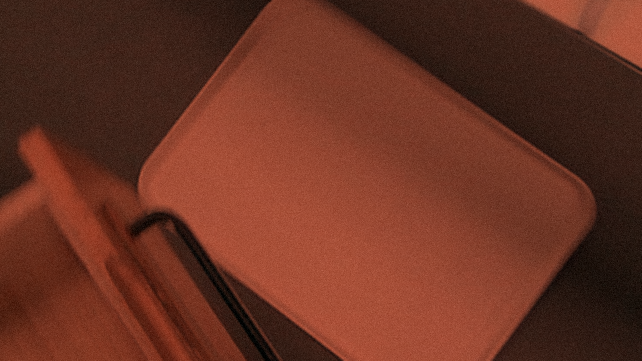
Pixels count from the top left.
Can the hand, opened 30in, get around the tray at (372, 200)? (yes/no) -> yes
